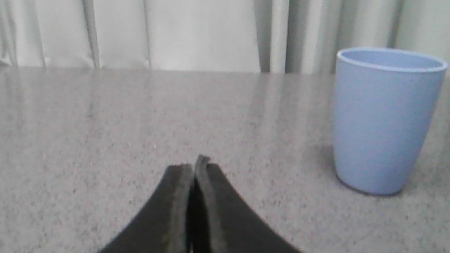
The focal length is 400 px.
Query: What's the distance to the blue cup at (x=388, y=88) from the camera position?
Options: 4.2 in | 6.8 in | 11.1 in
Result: 11.1 in
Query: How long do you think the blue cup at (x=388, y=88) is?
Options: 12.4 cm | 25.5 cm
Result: 12.4 cm
